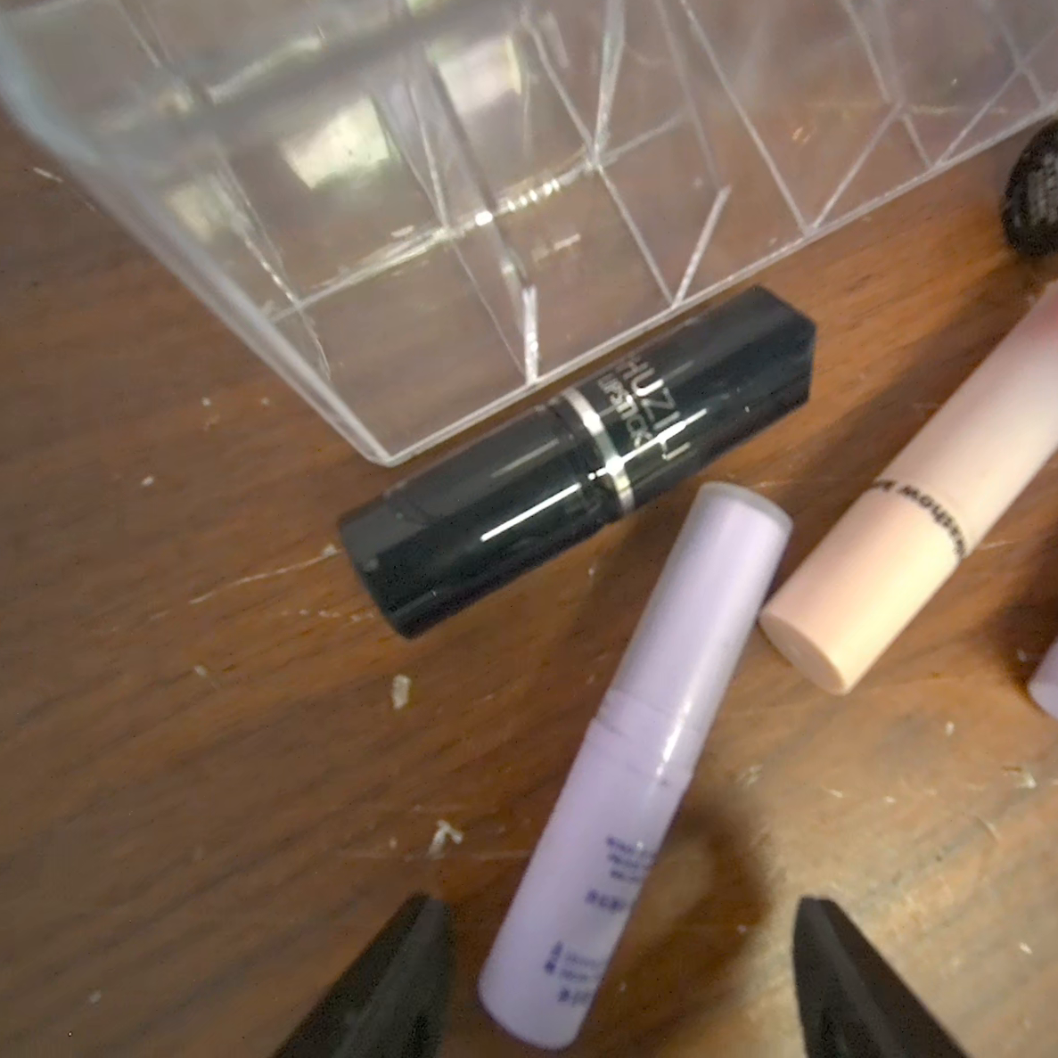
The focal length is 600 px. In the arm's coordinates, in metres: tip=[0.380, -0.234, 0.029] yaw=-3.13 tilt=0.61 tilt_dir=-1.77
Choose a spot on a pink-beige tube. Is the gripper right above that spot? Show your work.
Pink-beige tube: at (985, 443)
Spot straight below the gripper: (616, 910)
Error right in the picture: about 0.062 m
Error up in the picture: about 0.070 m
Picture right, in the arm's axes = (cos(yaw), sin(yaw)) = (cos(-3.13), sin(-3.13)) = (-1.000, -0.012)
Picture up, in the arm's axes = (-sin(yaw), cos(yaw)) = (0.012, -1.000)
Move = error right * picture right + error up * picture up = 0.062 * (-1.000, -0.012) + 0.070 * (0.012, -1.000) = (-0.061, -0.071) m
Goal = tip + move = (0.380, -0.234) + (-0.061, -0.071) = (0.319, -0.305) m
Length of the move = sqrt((-0.061)^2 + (-0.071)^2) = 0.094 m
Lined up (within 0.02 m)? 0.094 >= 0.02, so no
